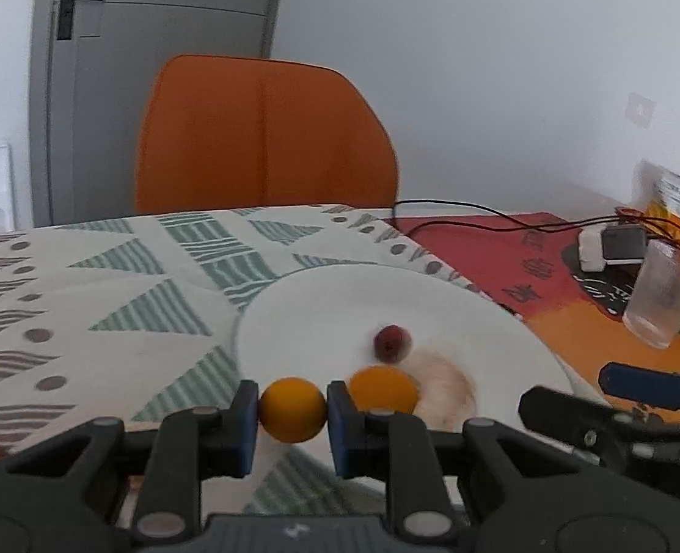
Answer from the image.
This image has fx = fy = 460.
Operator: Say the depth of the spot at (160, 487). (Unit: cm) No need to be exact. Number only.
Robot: 7
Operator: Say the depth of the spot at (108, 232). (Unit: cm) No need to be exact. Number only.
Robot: 37
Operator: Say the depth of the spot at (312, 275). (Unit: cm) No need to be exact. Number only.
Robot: 31
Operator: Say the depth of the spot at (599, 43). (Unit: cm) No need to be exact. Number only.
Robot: 66
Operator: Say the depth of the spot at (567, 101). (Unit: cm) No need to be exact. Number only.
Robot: 74
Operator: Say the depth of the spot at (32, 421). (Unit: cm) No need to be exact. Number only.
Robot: 18
